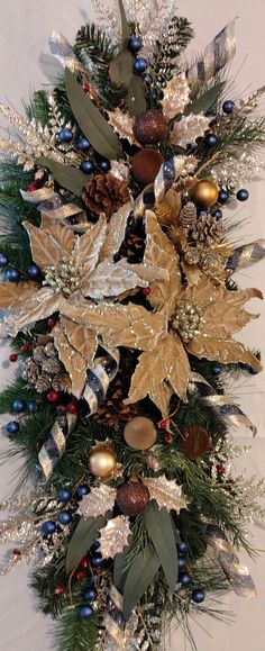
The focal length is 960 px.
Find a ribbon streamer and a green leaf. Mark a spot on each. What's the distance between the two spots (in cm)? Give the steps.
Ribbon streamer: at (230, 563), depth ≈ 128.4 cm
Green leaf: at (91, 120), depth ≈ 125.1 cm
Offset across the image ≈ 61.4 cm
Depth offset = 128.4 − 125.1 = 3.3 cm
Total distance = √(offset across the image² + depth offset²) = √(61.4² + 3.3²) = 61.5 cm
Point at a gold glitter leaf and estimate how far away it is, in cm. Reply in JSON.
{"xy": [115, 536], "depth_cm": 121.4}
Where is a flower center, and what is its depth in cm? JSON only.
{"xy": [188, 321], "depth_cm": 124.1}
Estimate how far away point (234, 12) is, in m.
1.452
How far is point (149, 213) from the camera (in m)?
1.205
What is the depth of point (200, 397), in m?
1.282
